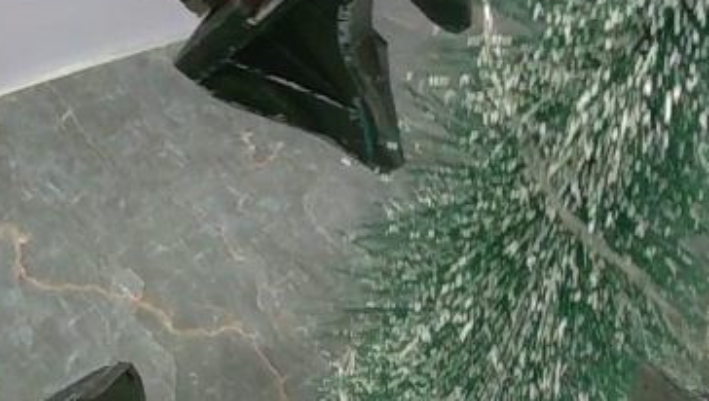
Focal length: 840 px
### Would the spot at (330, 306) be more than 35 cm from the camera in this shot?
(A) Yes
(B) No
(A)

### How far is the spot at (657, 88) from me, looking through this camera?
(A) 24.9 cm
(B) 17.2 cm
(B)

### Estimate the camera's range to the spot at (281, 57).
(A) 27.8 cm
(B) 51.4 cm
(A)

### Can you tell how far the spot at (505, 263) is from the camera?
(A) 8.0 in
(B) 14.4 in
(A)

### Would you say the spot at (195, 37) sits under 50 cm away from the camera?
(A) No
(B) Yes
(B)

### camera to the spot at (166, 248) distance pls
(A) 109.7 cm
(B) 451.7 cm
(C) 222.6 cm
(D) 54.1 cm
(D)

